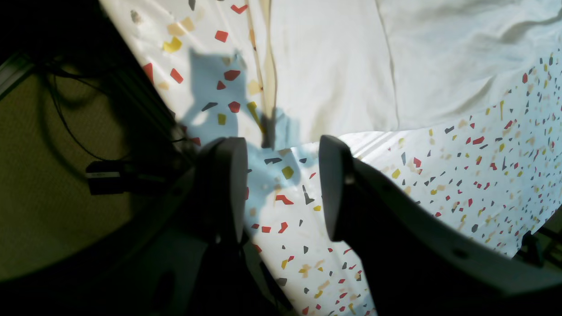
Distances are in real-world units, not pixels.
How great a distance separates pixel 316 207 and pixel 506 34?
299mm

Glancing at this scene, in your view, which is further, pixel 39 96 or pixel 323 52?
pixel 39 96

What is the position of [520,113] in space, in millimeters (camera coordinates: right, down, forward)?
(330, -61, 339)

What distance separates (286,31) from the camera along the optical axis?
19.2 centimetres

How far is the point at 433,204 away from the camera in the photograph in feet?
1.09

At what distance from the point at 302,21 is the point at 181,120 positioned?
12.2 cm

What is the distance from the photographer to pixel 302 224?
0.825ft

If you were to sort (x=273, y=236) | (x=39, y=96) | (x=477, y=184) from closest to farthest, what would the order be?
(x=273, y=236) → (x=477, y=184) → (x=39, y=96)

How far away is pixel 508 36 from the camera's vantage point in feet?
0.94

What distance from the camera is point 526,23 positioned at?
29.1 cm

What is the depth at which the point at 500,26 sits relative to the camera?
0.916ft

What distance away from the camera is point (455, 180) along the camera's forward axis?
1.103 feet

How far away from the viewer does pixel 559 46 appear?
0.32 meters

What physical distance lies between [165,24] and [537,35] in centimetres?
42.5

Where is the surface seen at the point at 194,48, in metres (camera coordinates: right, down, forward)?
(-0.062, -0.077, 0.176)

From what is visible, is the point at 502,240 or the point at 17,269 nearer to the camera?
the point at 502,240

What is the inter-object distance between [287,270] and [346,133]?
0.16 metres

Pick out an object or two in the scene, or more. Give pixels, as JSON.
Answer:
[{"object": "sleeve hem", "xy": [334, 135]}]
